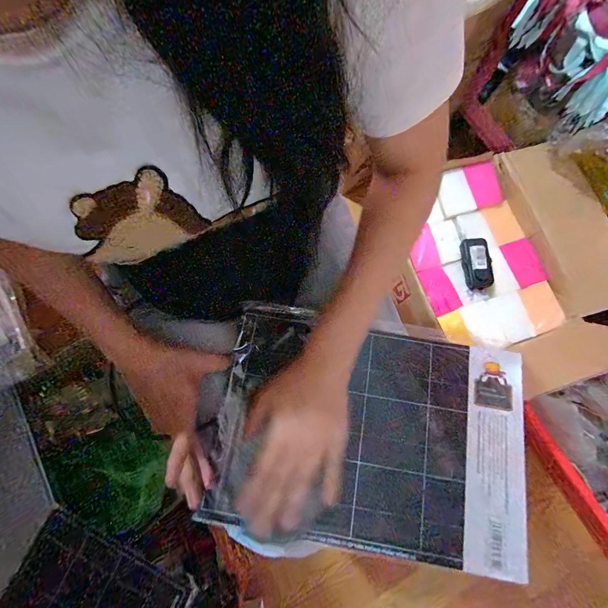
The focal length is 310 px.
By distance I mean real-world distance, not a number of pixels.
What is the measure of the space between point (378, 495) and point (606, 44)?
0.71m

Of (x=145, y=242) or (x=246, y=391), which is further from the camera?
(x=246, y=391)

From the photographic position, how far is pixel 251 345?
346 mm

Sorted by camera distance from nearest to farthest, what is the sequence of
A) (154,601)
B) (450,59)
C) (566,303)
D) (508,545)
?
(450,59)
(508,545)
(154,601)
(566,303)

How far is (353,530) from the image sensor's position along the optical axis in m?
0.29

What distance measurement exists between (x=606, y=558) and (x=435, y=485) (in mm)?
559

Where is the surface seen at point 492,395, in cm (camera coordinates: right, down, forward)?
(19.5, 9.5, 32.4)

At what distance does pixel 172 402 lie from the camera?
318 millimetres

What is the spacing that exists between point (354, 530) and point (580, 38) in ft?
2.46

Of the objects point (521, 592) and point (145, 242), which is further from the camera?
point (521, 592)

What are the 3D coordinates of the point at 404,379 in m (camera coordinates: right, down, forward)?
(0.108, 0.081, 0.334)

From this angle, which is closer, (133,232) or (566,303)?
(133,232)

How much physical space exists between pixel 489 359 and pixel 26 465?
2.110 ft

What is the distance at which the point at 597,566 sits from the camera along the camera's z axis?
0.57 m

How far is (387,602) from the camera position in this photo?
27.51 inches

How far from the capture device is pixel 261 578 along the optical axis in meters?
0.69

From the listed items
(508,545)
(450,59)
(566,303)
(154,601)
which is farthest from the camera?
(566,303)

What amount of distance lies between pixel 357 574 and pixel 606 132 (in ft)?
3.51

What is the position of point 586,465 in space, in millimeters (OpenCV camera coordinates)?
(549, 313, 606)

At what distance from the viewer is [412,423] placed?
0.32 m

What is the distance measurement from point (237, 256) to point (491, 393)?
12.16 inches

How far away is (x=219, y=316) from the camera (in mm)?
354

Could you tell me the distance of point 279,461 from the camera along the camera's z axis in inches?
11.16
